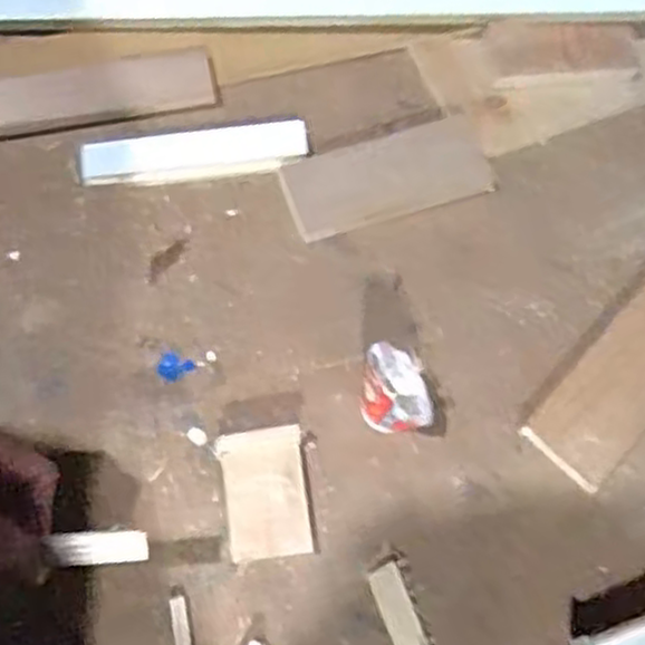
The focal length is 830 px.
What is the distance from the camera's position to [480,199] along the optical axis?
0.741 meters

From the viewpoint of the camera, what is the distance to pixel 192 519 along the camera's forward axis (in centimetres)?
63.7

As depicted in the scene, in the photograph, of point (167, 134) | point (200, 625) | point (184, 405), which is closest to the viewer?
point (200, 625)

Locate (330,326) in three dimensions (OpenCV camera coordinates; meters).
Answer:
(0.007, 0.003, 0.706)

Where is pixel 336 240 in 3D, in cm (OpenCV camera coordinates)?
(1.2, -7.2, 73.0)

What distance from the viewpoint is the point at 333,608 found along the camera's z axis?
61.3 centimetres

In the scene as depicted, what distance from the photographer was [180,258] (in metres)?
0.716

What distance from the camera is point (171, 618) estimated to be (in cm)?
60.5

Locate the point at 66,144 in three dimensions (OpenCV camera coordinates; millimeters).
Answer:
(-239, -166, 751)

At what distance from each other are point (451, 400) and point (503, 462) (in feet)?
0.202

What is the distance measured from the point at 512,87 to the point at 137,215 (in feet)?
1.203

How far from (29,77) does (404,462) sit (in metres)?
0.488

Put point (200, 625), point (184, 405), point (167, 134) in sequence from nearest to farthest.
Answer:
point (200, 625) < point (184, 405) < point (167, 134)

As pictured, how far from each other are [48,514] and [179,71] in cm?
43.7

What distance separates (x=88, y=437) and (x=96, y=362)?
65 millimetres

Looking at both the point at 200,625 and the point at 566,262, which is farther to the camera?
the point at 566,262

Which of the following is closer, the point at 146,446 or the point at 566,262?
the point at 146,446

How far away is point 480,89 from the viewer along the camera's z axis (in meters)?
0.781

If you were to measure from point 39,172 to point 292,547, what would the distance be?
0.403 meters

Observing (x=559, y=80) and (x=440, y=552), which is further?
(x=559, y=80)

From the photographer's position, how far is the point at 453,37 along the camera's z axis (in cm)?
77.8

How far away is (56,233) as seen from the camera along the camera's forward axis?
72.1 cm

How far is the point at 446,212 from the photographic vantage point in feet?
2.411
